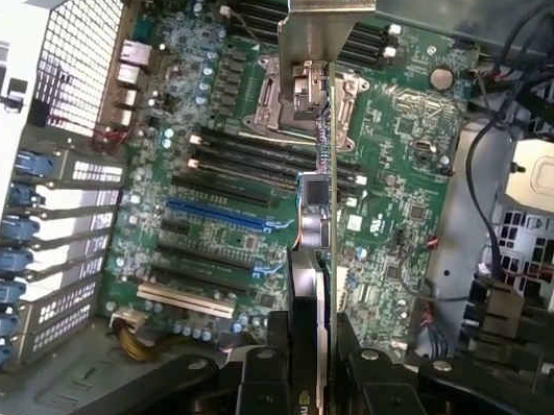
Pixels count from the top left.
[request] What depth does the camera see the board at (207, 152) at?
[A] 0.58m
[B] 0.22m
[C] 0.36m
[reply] C
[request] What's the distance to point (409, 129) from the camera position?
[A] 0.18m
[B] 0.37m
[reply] B
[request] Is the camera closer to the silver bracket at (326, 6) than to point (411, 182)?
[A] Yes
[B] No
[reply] A
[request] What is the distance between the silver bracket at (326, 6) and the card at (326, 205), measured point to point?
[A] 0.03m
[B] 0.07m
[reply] B
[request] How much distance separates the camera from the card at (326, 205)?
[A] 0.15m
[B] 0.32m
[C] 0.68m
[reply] A
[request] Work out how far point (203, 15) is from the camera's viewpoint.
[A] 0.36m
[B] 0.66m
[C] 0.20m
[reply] A
